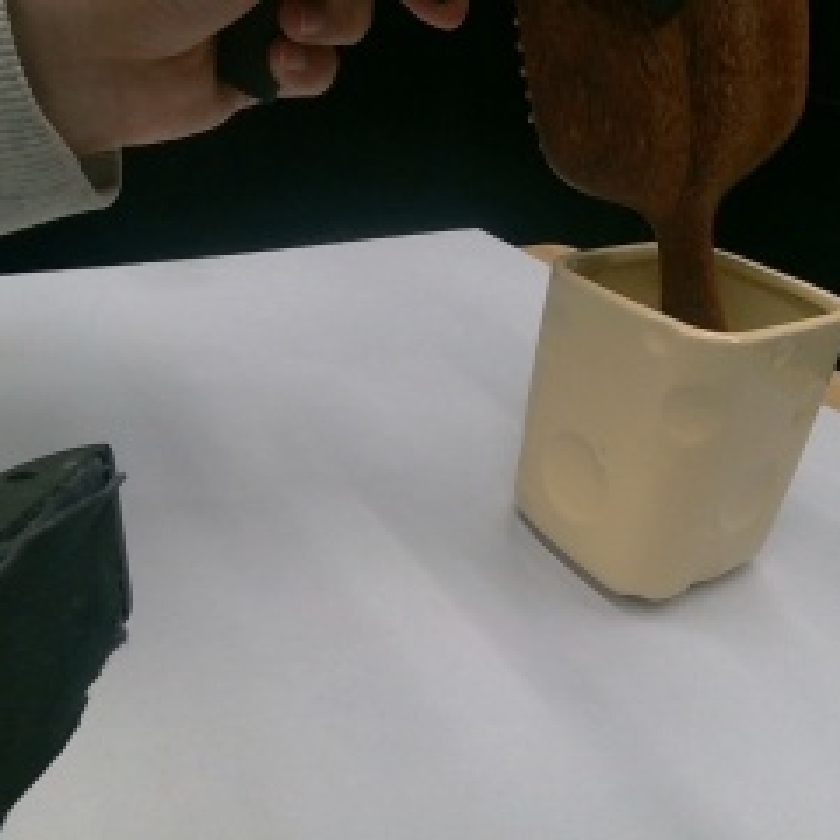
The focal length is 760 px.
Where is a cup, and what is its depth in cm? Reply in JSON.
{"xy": [670, 411], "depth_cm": 23.5}
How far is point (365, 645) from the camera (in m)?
0.253
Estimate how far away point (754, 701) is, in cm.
24.5
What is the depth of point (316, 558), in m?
0.289
